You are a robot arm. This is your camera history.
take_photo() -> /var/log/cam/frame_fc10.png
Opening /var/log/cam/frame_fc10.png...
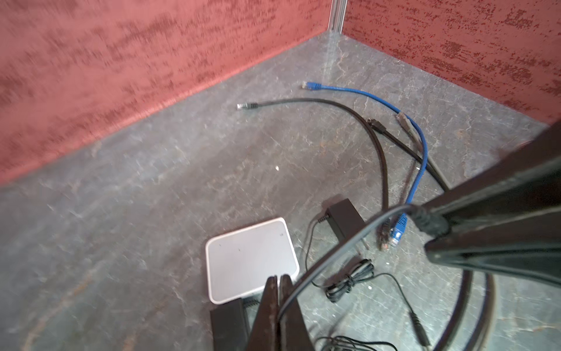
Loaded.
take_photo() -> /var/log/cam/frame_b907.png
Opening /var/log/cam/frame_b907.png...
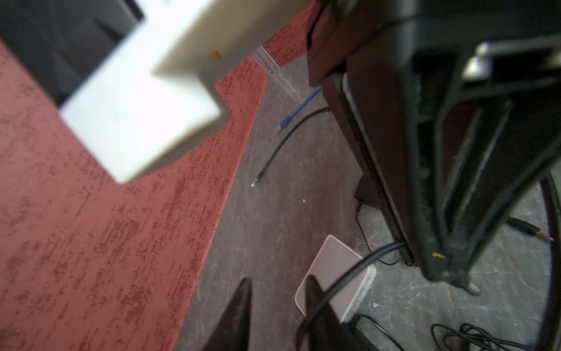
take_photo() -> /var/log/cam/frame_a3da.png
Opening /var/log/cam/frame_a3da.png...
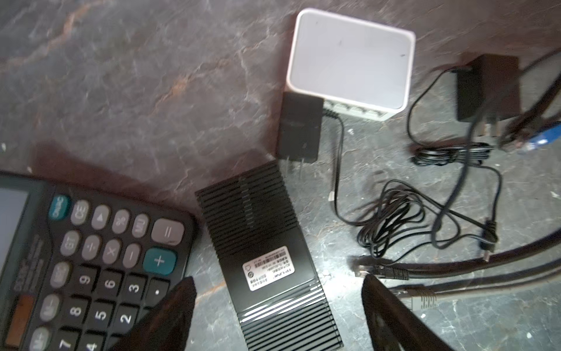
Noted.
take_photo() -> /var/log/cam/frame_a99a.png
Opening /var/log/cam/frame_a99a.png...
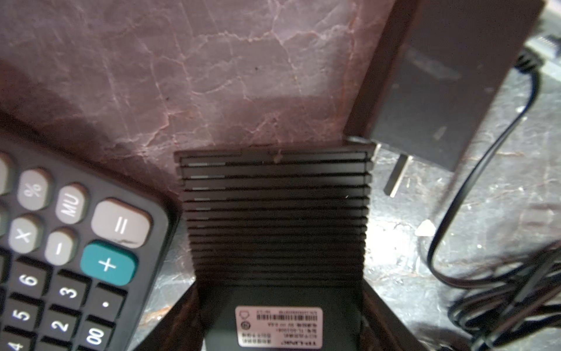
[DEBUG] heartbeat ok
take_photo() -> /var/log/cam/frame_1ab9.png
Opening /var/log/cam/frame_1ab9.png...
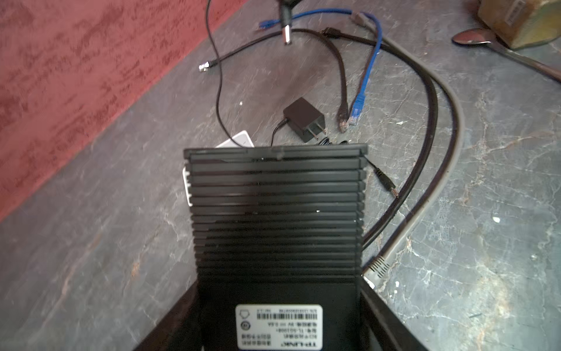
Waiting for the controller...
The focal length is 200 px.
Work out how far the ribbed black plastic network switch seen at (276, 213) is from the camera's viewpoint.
The ribbed black plastic network switch seen at (276, 213) sits about 0.071 m away.
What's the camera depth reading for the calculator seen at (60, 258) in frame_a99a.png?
0.088 m, roughly.
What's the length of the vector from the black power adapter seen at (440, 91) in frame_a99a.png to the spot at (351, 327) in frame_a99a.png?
Around 0.079 m, point to point.
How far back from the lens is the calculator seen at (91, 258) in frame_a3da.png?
Roughly 0.146 m.
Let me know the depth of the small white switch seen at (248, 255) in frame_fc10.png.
Looks like 0.238 m.
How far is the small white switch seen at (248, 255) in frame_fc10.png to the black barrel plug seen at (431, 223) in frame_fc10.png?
Straight line: 0.199 m.
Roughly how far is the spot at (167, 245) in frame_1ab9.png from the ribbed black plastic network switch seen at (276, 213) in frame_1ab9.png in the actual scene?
~0.241 m
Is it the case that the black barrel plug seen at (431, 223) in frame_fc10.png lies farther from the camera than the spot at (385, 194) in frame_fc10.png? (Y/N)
N
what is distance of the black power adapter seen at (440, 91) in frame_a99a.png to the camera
0.059 m.
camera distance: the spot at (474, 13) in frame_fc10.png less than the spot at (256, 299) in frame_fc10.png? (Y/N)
N
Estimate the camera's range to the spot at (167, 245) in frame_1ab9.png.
Depth: 0.252 m.
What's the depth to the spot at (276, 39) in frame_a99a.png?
Roughly 0.082 m from the viewpoint.
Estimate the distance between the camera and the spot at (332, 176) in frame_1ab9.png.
Estimated at 0.069 m.
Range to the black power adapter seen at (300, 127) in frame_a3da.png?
Around 0.157 m.
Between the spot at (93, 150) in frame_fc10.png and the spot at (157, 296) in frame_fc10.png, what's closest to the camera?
The spot at (157, 296) in frame_fc10.png is nearer.
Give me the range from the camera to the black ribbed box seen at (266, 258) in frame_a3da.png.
0.150 m from the camera.
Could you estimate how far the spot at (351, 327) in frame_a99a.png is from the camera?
It's 0.071 m away.
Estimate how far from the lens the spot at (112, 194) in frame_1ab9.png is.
About 0.328 m.
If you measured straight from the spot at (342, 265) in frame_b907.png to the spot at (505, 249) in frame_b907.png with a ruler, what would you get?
0.155 m or so.
